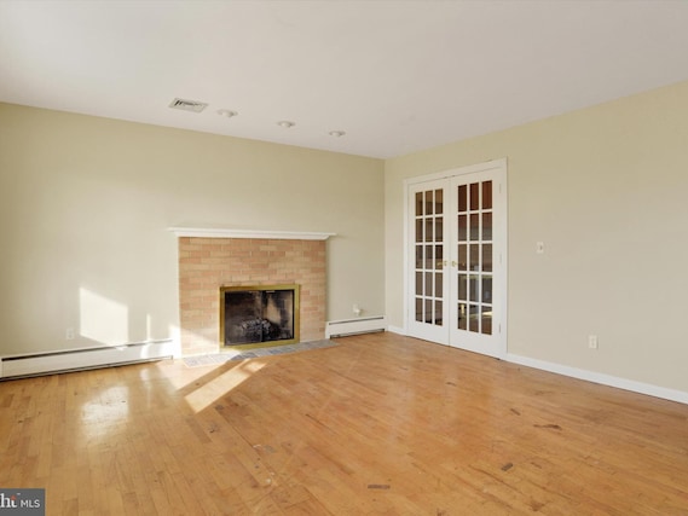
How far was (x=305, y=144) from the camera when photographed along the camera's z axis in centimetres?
548

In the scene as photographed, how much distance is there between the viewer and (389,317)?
6.32 metres

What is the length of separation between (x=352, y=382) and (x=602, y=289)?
2.41 meters

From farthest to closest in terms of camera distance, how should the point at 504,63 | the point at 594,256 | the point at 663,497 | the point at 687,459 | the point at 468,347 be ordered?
the point at 468,347 → the point at 594,256 → the point at 504,63 → the point at 687,459 → the point at 663,497

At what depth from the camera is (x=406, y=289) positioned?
6.01 metres

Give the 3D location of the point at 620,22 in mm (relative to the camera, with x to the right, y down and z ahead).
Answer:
(1629, -1387, 2519)

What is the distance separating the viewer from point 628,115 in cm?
368

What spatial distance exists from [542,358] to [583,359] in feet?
1.37

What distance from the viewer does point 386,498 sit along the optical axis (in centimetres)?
208

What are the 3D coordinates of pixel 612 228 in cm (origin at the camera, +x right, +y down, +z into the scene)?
(238, -26, 380)

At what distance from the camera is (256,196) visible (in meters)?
5.29

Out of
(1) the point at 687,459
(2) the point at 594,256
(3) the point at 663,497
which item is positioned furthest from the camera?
(2) the point at 594,256

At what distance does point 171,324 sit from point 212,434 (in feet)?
7.20

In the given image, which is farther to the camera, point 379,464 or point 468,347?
point 468,347

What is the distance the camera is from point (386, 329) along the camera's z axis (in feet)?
20.8

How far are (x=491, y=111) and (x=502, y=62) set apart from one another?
3.62 ft

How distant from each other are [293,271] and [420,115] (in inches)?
95.9

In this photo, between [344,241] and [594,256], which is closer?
[594,256]

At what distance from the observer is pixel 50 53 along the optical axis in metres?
2.98

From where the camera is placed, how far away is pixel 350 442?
106 inches

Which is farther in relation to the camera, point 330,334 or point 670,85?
point 330,334

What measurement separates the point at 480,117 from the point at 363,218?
2320mm

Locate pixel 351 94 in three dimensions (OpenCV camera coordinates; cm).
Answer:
(6, -141, 373)
